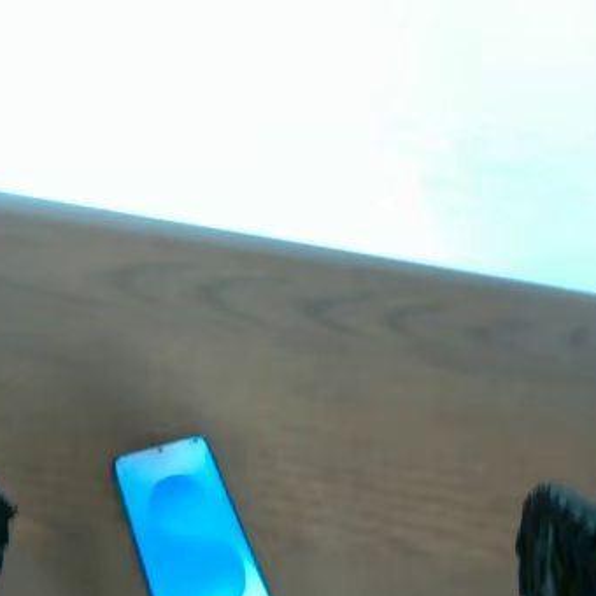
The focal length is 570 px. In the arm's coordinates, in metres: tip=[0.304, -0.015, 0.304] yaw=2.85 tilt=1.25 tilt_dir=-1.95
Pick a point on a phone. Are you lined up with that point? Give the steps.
Phone: at (209, 593)
Spot straight below the gripper: below the picture
Offset right in the picture: about 0.045 m
Offset up in the picture: about 0.088 m
Picture right, in the arm's axes = (cos(yaw), sin(yaw)) = (cos(2.85), sin(2.85)) = (-0.958, 0.287)
Picture up, in the arm's axes = (-sin(yaw), cos(yaw)) = (-0.287, -0.958)
Move = offset right * picture right + offset up * picture up = 0.045 * (-0.958, 0.287) + 0.088 * (-0.287, -0.958) = (-0.068, -0.071) m
Goal = tip + move = (0.304, -0.015) + (-0.068, -0.071) = (0.236, -0.086) m
Distance to move = sqrt((-0.068)^2 + (-0.071)^2) = 0.098 m
Lined up (within 0.02 m)? 0.098 >= 0.02, so no
